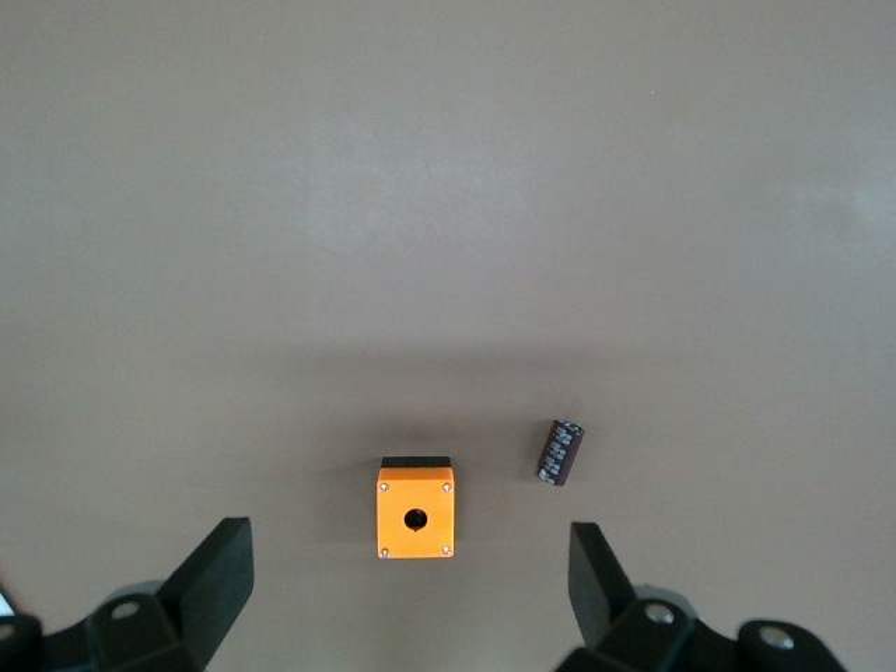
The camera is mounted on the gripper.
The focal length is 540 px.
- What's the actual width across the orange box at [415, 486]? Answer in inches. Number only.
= 2.8
